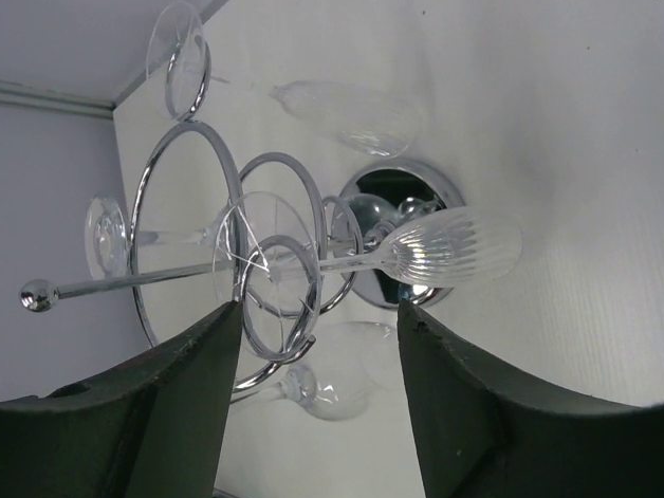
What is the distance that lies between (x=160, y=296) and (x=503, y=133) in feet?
2.082

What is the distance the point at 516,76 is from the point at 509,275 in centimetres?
15.7

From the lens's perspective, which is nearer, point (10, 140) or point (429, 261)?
point (429, 261)

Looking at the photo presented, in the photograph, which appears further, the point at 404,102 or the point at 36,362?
the point at 36,362

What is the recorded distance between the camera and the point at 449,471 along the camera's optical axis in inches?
3.40

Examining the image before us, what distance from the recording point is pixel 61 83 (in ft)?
2.451

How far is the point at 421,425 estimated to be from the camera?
0.364ft

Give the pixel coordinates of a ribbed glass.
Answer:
[446,250]

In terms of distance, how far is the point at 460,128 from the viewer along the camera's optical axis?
356 mm

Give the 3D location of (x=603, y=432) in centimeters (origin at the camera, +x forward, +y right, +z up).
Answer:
(4.4, 2.9, -2.0)

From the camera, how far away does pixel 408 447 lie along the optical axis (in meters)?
0.417

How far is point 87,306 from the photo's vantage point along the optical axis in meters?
0.777

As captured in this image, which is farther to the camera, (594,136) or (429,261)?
(594,136)

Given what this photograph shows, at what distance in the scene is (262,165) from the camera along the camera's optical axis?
52.9 centimetres

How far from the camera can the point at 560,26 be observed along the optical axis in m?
0.301

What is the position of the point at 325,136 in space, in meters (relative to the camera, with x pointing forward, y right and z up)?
(0.456, -0.008, 0.123)

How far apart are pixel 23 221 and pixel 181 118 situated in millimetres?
683

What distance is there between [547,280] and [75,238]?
0.804 meters
